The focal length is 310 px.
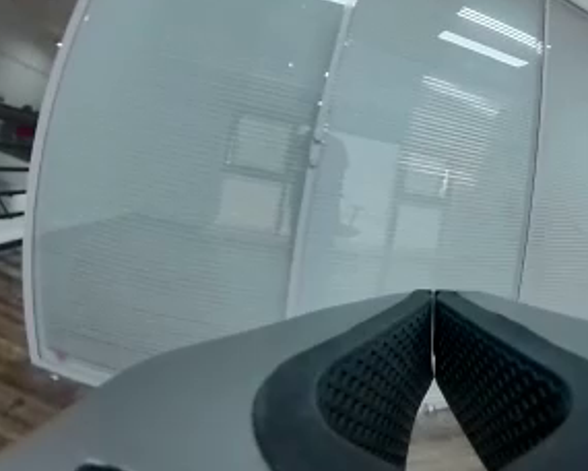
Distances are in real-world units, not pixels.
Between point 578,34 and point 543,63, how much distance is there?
1.487 ft

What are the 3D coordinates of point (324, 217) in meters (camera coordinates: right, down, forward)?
(0.120, -0.068, 1.291)

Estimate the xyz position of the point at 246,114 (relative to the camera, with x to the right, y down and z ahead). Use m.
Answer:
(-0.203, -0.450, 1.212)

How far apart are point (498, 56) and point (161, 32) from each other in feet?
5.103

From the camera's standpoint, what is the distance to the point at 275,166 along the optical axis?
1250mm

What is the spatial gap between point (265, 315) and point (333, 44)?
44.87 inches

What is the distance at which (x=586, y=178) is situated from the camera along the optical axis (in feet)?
4.092

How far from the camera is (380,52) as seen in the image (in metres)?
1.146

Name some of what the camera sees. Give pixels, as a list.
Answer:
- glass wall [324,151]

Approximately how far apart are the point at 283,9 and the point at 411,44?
58.3 cm

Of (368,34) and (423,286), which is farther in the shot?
(423,286)

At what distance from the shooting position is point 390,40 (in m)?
1.133

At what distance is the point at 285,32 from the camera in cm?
114.0

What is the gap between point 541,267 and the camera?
1343mm

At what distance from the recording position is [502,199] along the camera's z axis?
1.270 meters

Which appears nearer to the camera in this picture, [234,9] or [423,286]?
[234,9]

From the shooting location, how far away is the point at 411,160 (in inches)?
48.84
